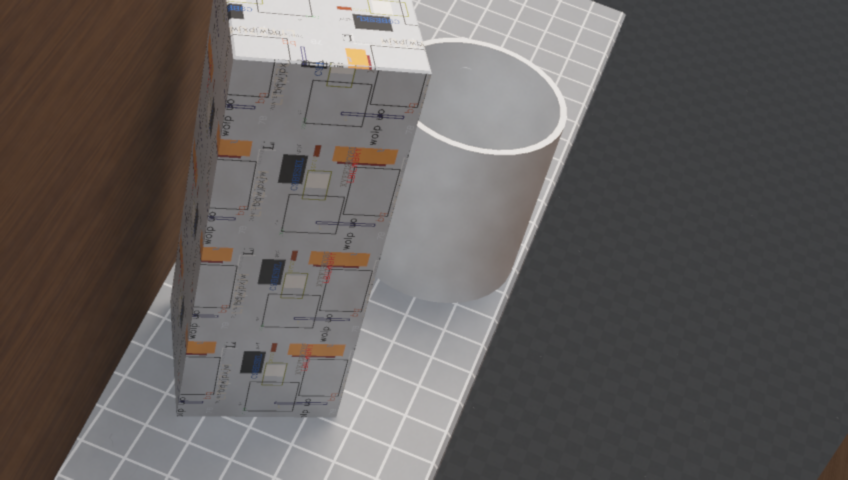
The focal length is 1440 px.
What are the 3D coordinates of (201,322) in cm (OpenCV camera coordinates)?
(-9.0, 3.3, 57.9)

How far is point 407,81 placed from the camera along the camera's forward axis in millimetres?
509

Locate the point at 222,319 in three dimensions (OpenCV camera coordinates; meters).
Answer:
(-0.081, 0.032, 0.580)

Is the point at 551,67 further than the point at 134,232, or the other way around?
the point at 551,67

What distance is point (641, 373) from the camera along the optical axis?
1.790m

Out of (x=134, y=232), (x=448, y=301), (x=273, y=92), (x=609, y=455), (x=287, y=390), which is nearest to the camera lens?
(x=273, y=92)

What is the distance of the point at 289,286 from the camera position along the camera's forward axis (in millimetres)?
573

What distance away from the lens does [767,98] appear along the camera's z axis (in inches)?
90.52

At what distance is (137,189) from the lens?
562 millimetres

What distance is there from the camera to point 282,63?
0.494 metres

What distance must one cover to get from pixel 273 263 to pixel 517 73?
7.78 inches

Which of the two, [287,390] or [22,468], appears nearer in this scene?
[22,468]

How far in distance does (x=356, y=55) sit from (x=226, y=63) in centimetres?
4.6

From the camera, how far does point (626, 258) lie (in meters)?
1.941

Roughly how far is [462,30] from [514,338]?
94.4 cm

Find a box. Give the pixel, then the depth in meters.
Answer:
(290, 199), 0.540 meters

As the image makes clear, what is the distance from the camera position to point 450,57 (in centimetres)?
70.4

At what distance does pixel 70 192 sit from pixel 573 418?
1.293m
